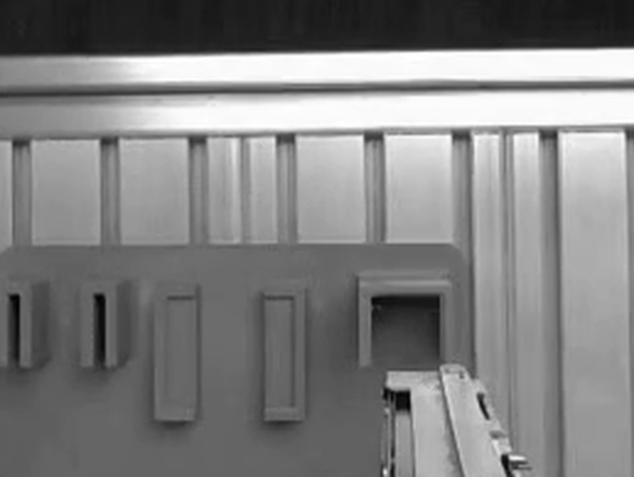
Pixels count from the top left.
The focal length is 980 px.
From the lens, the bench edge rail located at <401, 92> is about four hundred forty millimetres away.
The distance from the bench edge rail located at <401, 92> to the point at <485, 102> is thirty-eight millimetres.
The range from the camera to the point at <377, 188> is four hundred forty-three millimetres.
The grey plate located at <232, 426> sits four hundred thirty-nine millimetres from the camera.
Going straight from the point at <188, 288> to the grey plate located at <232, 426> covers sixty-four millimetres.
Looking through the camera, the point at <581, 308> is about four hundred thirty-nine millimetres away.
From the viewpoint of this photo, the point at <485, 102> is four hundred thirty-seven millimetres away.
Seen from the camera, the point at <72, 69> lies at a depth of four hundred forty-five millimetres.
